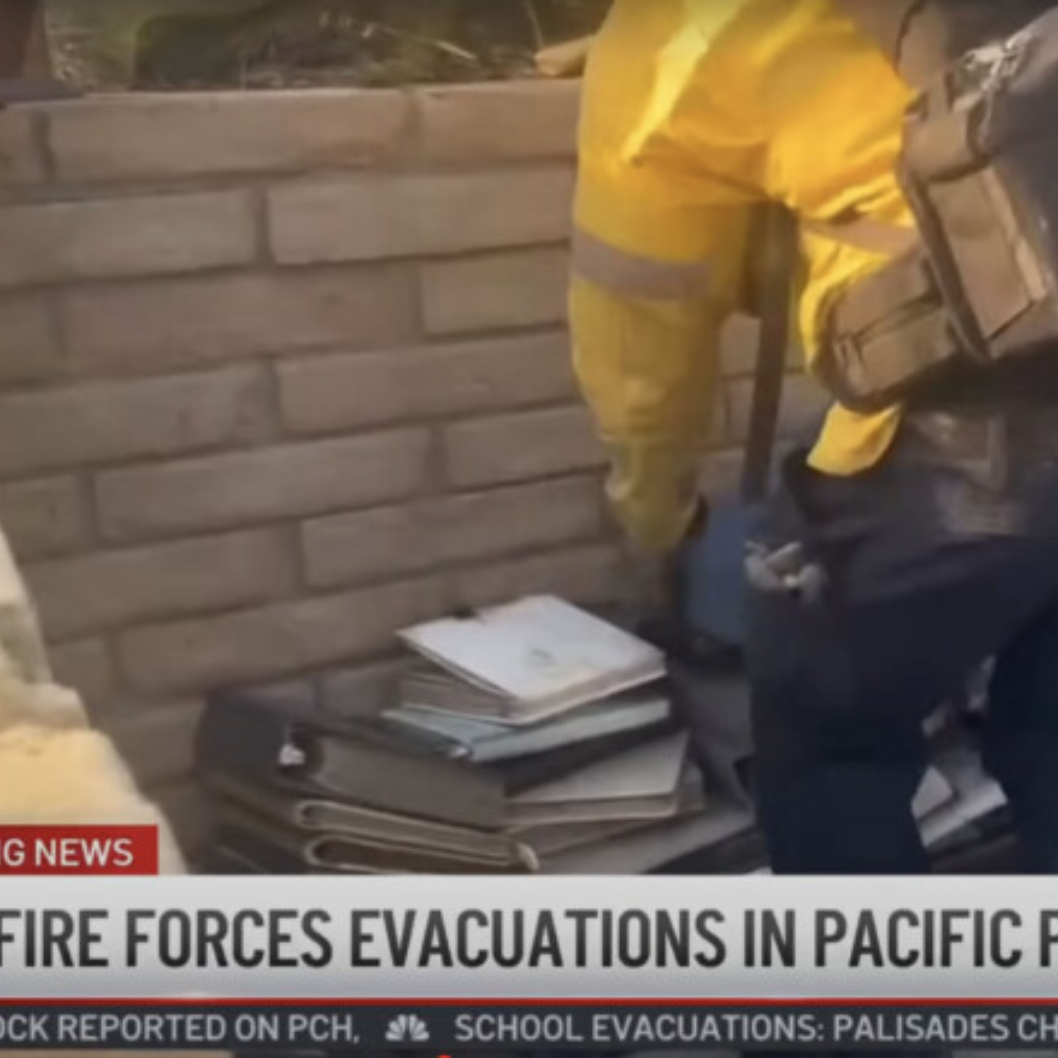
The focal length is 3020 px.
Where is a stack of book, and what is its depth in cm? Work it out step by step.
Location: (468, 760)
Opposite edges: (208, 784), (685, 741)
Size in the image = √((685 − 208)² + (784 − 741)²) = 479 px
Physical size ≈ 48.0 cm
Distance from the camera = focal length × physical size / size in the image = 3020 × 48.0 / 479 = 302.6 cm
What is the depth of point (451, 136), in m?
2.94
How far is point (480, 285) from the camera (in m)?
2.97
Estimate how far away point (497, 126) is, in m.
2.92
